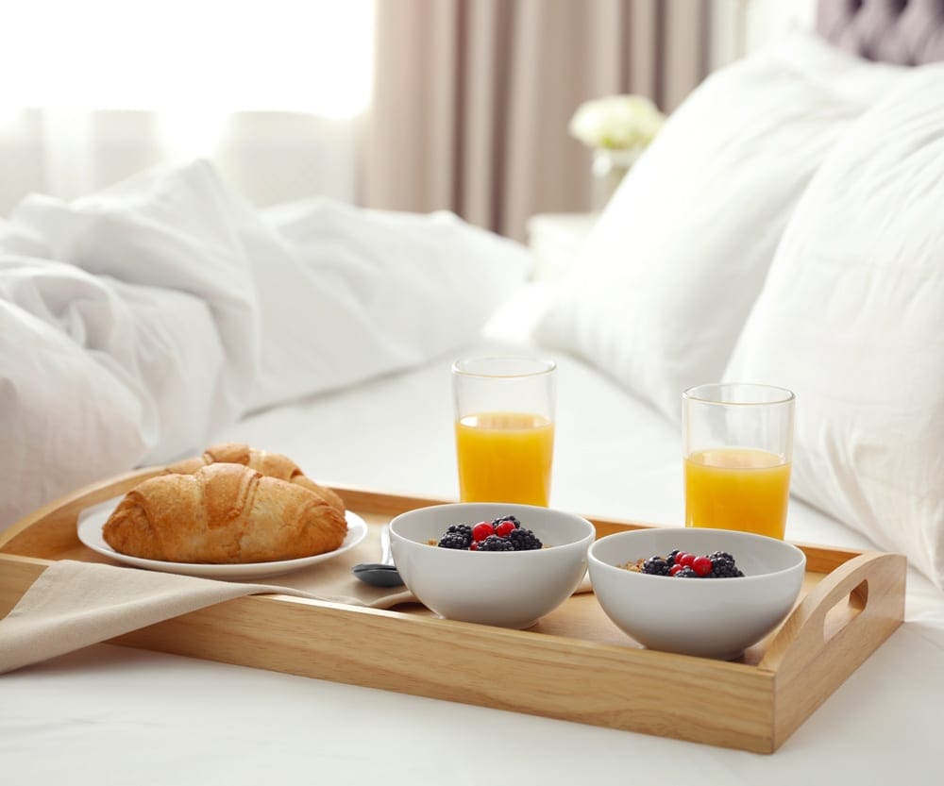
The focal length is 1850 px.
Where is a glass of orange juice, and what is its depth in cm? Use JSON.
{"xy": [738, 456], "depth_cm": 131.3}
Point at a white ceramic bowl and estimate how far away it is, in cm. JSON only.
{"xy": [698, 599], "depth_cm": 112.9}
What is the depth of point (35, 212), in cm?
187.2
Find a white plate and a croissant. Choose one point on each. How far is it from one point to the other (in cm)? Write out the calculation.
White plate: pixel (203, 568), depth ≈ 129.2 cm
Croissant: pixel (223, 518), depth ≈ 130.9 cm
Gap in the image plane ≈ 3.6 cm
Depth gap = 130.9 - 129.2 = 1.7 cm
Total distance = √(gap in the image plane² + depth gap²) = √(3.6² + 1.7²) = 4.0 cm
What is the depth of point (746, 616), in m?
1.134
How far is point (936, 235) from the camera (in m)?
1.403
